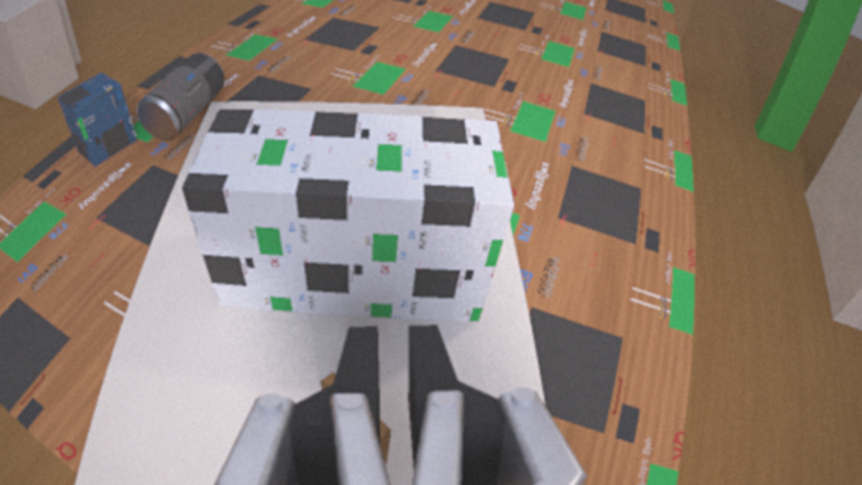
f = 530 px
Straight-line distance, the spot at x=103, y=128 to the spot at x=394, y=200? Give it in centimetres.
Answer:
42.1
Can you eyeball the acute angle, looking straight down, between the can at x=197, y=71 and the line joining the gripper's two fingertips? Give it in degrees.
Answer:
73
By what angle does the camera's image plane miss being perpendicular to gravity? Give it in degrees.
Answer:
42
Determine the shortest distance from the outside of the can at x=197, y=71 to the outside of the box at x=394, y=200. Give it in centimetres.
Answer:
17.3
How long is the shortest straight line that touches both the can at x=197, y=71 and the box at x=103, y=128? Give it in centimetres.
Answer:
1.0
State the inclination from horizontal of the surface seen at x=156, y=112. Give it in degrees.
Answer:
89
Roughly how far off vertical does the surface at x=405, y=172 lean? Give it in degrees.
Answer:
90
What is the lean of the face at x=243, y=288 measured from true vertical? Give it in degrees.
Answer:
0
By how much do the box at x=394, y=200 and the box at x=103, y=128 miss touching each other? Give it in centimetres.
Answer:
22.7
